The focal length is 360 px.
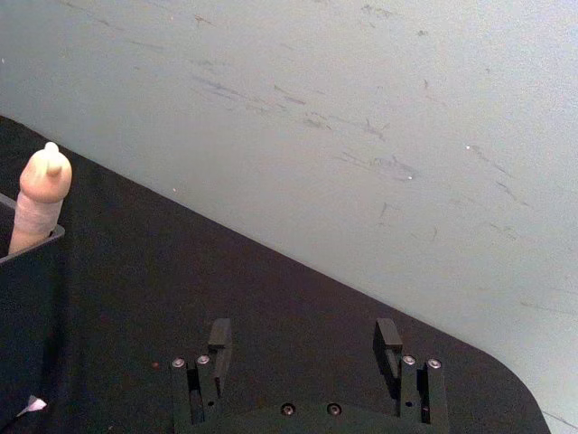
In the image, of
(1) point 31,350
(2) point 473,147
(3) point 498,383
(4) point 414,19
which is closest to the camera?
(1) point 31,350

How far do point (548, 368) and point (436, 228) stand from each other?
0.226 meters

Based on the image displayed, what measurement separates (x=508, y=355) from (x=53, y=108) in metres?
0.669

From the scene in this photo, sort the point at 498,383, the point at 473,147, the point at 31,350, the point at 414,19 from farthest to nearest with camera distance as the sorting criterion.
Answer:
the point at 498,383, the point at 473,147, the point at 414,19, the point at 31,350

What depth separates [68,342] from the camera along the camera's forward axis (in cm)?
25.1

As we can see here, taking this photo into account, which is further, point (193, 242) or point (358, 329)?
point (193, 242)

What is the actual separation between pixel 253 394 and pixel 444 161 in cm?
28.8

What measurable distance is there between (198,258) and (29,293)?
0.226 metres

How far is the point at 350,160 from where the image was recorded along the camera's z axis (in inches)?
15.50

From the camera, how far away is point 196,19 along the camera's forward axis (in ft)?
1.260

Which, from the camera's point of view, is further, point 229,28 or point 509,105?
point 229,28

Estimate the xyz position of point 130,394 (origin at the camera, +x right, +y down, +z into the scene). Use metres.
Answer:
(-0.105, 0.119, 0.236)

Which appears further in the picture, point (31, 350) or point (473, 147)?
point (473, 147)

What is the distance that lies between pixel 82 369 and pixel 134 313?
6.0 cm

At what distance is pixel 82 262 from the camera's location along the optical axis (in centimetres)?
31.9

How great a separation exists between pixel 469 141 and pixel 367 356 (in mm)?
237

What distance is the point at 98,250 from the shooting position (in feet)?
1.112

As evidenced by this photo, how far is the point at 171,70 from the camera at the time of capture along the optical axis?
1.355 feet

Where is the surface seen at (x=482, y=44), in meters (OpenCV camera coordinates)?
(0.179, -0.158, 0.322)

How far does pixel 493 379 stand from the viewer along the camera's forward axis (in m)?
0.383

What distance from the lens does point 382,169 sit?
0.388 m

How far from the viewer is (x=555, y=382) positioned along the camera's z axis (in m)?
0.428

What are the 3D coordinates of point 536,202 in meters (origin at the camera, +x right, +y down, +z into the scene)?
(0.253, -0.016, 0.359)
